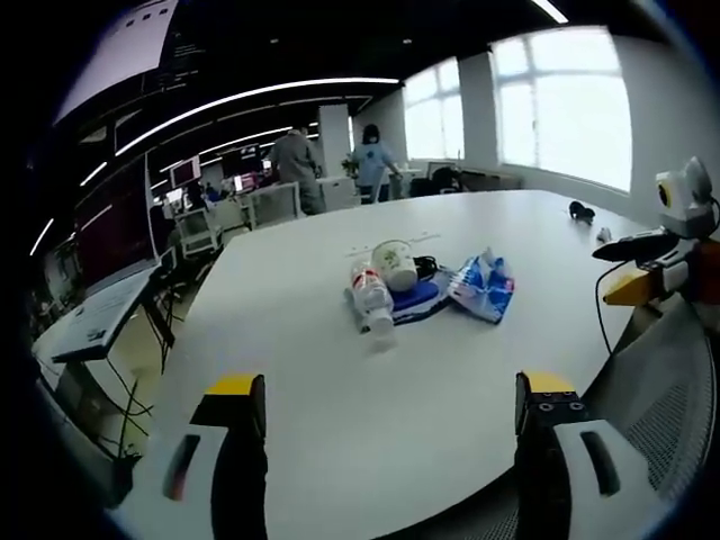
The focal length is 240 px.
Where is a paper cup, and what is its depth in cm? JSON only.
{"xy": [394, 263], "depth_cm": 40.7}
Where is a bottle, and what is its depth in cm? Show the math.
Position in the image: (371, 295)
Edge pixels: (355, 308), (387, 289)
Size in the image = √((387 - 355)² + (308 - 289)²) = 37 px
True size ≈ 5.6 cm
Depth = focal length × true size / size in the image = 240 × 5.6 / 37 = 36.3 cm
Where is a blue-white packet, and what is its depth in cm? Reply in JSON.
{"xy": [484, 286], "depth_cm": 34.5}
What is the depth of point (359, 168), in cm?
300.7
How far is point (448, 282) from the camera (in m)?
0.443
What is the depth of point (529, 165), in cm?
218.9
